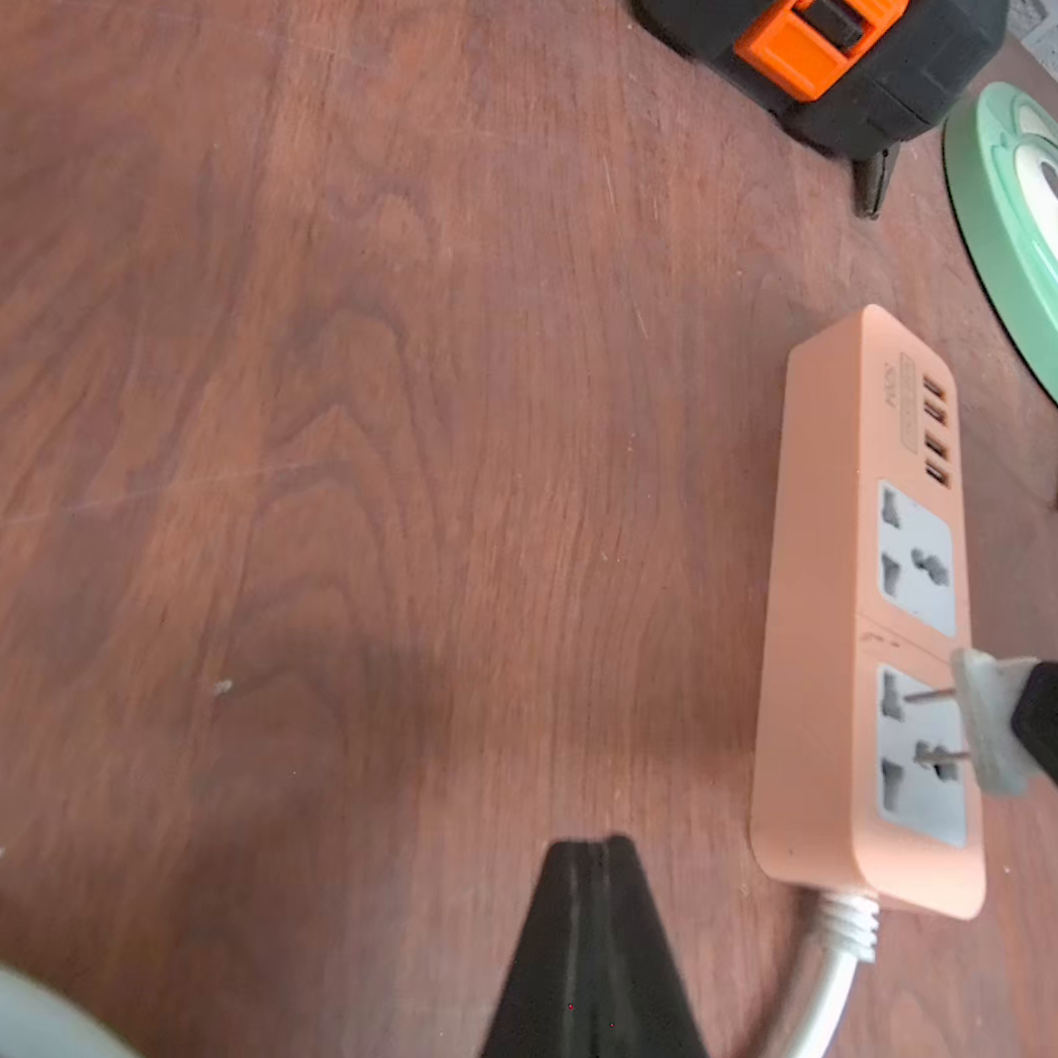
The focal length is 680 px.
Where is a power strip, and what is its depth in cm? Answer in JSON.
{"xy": [861, 798], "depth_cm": 14.5}
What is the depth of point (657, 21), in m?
0.23
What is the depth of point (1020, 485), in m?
0.29
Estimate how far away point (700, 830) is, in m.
0.15
